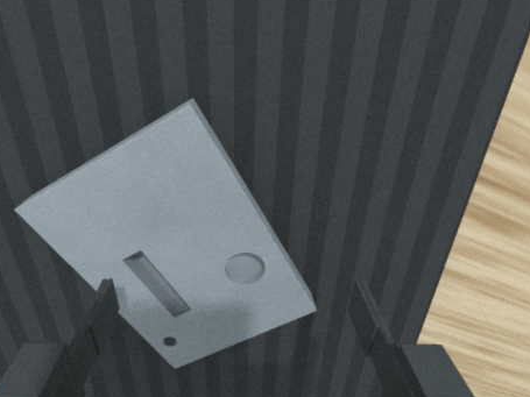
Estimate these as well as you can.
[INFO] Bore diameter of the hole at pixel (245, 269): 2.0cm
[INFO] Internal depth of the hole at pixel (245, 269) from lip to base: 0.5cm
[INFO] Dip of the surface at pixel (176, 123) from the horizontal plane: 0°
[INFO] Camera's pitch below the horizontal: 62°
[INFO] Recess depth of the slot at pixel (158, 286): 1.0cm
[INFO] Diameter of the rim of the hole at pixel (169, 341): 0.8cm
